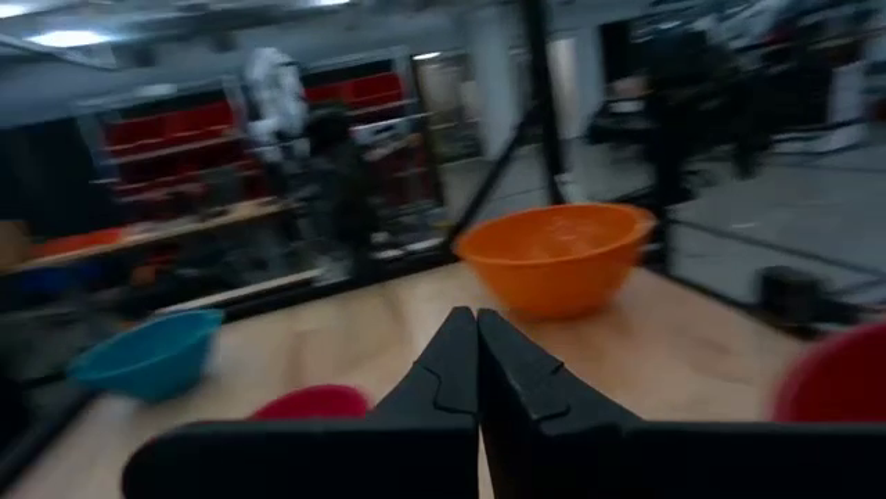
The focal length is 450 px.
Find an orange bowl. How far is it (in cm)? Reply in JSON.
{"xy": [573, 240], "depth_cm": 60.0}
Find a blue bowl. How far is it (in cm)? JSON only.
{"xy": [146, 365], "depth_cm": 48.9}
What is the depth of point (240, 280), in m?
3.27
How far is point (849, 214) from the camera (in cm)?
259.4
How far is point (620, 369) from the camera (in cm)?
41.6
